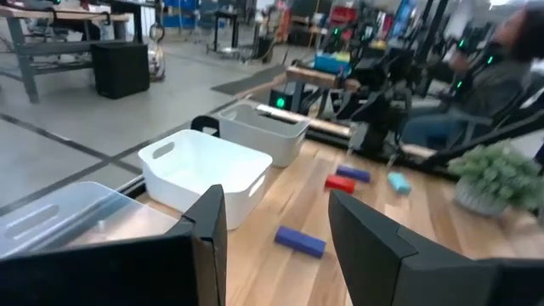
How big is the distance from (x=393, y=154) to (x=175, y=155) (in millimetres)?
544

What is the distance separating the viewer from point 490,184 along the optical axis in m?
0.522

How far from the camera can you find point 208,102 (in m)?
3.431

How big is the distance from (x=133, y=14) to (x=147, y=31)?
1.884ft

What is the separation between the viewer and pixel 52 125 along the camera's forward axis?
2.380 m

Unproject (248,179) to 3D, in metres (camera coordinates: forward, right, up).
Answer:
(0.528, -0.048, -0.046)

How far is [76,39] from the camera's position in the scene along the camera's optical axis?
120.32 inches

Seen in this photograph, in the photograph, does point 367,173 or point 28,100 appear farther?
point 28,100

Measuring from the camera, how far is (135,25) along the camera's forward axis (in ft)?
11.325

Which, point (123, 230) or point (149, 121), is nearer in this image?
point (123, 230)

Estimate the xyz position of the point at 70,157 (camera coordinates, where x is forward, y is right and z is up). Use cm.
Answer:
(202.0, -150.9, -1.6)

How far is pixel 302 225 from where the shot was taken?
468 mm

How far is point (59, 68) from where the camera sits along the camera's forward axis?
9.558ft

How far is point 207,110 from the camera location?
10.580ft

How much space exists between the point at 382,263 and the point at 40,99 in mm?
3729

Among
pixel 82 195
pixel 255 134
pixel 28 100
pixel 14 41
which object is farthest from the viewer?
pixel 28 100

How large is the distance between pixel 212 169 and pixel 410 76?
0.446 metres

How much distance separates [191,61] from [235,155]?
513.2 cm

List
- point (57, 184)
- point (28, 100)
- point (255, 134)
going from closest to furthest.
point (255, 134), point (57, 184), point (28, 100)

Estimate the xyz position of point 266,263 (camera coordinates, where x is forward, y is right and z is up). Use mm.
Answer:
(386, -10, -152)

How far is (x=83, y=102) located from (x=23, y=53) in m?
0.621

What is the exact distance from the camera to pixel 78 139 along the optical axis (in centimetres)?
224.6
